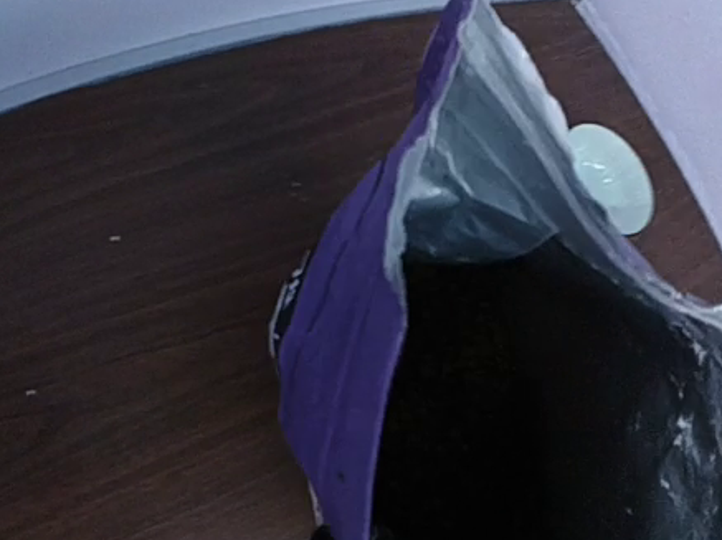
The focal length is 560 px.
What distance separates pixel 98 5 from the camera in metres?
0.358

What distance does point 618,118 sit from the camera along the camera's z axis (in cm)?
58.6

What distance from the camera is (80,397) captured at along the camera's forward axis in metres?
0.327

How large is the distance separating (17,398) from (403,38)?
18.04 inches

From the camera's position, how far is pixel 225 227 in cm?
39.6

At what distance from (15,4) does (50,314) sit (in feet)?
0.732

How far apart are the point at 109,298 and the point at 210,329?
74 millimetres

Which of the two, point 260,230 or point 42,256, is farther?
point 260,230

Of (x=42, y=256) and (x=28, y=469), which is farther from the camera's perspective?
(x=42, y=256)

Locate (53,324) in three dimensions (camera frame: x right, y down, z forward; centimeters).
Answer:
(-20.7, 3.7, 33.5)

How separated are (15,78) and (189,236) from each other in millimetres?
203

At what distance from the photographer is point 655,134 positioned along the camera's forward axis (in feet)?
1.975

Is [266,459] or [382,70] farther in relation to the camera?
[382,70]

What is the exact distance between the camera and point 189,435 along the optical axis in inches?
13.52

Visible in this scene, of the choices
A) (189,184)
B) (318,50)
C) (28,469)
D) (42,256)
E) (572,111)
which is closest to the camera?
(28,469)

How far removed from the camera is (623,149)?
48.8 centimetres

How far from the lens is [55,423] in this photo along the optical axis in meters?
0.316

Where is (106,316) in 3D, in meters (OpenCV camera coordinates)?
(-0.172, 0.032, 0.349)

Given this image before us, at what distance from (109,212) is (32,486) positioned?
0.652 ft

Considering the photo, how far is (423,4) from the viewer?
1.780ft

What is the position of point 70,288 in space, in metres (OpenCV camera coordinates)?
(-0.199, 0.013, 0.346)

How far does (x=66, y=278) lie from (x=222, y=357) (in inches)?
4.82

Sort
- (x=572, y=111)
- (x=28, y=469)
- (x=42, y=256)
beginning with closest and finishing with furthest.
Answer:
(x=28, y=469) < (x=42, y=256) < (x=572, y=111)
